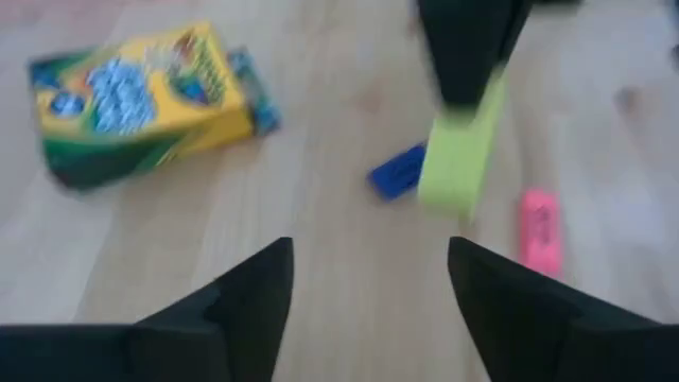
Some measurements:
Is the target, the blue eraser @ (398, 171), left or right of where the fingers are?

I'm going with right.

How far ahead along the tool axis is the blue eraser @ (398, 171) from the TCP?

Looks like 10.2 cm.

